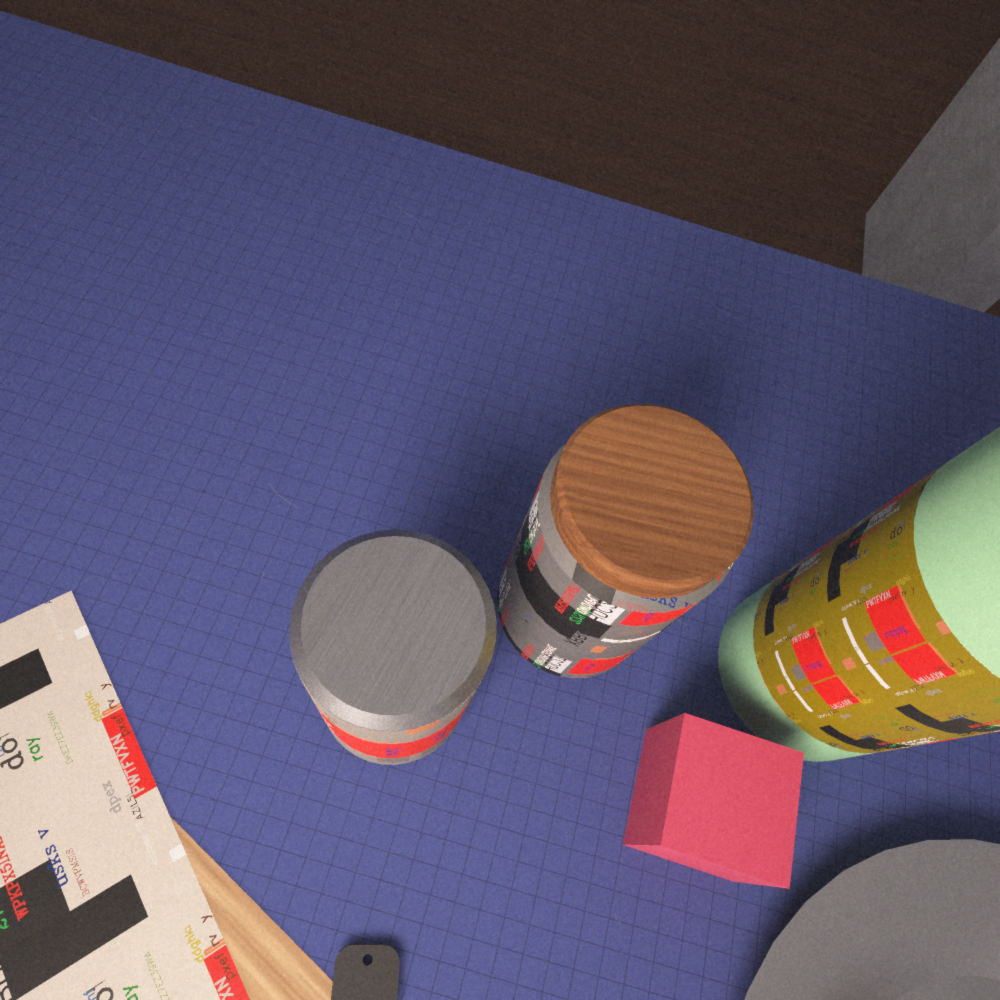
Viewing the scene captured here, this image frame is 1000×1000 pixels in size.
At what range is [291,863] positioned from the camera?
0.309 meters

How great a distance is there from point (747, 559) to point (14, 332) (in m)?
0.411

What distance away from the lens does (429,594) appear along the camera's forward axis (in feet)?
0.782

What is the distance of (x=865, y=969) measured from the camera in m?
0.311

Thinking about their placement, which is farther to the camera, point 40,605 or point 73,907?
point 40,605

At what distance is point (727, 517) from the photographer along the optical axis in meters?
0.245

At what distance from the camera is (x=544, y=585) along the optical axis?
0.275m

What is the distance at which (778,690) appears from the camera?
0.318 metres

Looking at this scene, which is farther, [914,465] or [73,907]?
[914,465]

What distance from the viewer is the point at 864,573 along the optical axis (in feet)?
0.840

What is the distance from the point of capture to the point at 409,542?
24.5cm

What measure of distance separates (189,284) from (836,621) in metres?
0.377

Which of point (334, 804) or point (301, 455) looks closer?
point (334, 804)

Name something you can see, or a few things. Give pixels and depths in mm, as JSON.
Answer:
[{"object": "block", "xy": [716, 801], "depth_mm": 291}]

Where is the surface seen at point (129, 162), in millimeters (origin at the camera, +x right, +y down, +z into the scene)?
(-228, -208, 453)

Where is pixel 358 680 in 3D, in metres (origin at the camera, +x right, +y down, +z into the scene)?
(-0.043, 0.055, 0.224)

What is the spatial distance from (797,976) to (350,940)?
183 millimetres

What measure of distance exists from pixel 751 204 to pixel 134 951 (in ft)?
5.108
